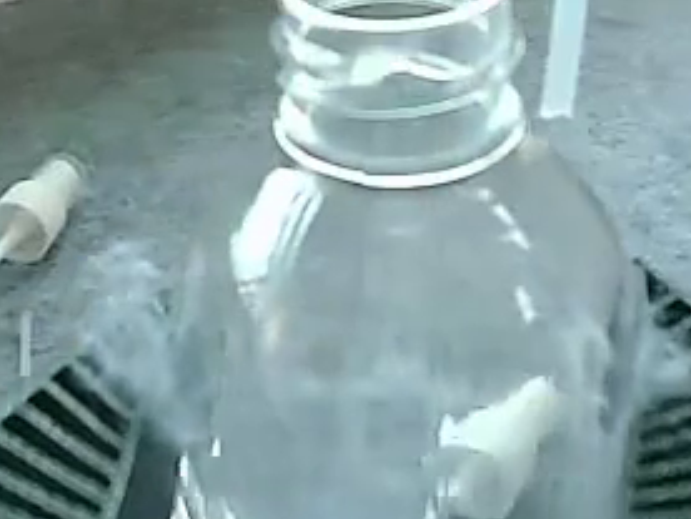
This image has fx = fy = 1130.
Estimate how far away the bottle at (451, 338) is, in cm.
11.1
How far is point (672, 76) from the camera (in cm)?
48.8
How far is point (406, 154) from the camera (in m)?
0.10
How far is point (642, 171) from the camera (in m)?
0.42
